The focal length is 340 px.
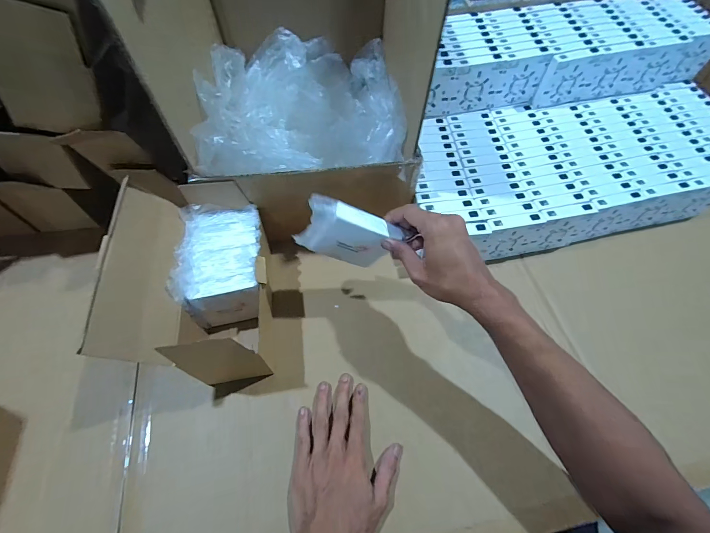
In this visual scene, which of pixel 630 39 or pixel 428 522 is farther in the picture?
pixel 630 39

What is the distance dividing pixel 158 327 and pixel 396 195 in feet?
1.122

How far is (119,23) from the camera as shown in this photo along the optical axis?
280 mm

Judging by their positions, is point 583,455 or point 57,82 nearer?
point 583,455

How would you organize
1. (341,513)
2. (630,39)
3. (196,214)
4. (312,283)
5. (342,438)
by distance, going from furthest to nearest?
1. (630,39)
2. (312,283)
3. (196,214)
4. (342,438)
5. (341,513)

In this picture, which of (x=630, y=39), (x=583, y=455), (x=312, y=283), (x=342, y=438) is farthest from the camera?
(x=630, y=39)

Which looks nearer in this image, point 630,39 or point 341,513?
point 341,513

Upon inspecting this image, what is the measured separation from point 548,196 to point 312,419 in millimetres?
464

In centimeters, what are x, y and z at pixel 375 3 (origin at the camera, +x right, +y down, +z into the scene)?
(3.2, -42.1, 53.7)

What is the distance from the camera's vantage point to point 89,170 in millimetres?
465

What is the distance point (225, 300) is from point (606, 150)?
64.4 centimetres

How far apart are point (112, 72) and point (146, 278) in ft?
0.744

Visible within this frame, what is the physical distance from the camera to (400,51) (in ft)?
1.875

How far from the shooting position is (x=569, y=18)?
604mm

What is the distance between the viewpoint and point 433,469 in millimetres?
397

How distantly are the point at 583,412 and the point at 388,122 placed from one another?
44.0 cm

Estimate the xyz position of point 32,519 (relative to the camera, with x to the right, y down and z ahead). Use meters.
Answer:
(-0.344, 0.269, 0.358)

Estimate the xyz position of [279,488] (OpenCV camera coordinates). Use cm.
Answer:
(-8.8, 25.8, 39.1)

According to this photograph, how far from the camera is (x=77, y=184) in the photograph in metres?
0.479

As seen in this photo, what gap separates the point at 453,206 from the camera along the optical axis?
1.634 feet

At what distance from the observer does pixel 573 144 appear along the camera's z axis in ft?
1.863

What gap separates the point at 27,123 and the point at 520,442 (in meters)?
0.696

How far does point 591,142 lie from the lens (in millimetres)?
571
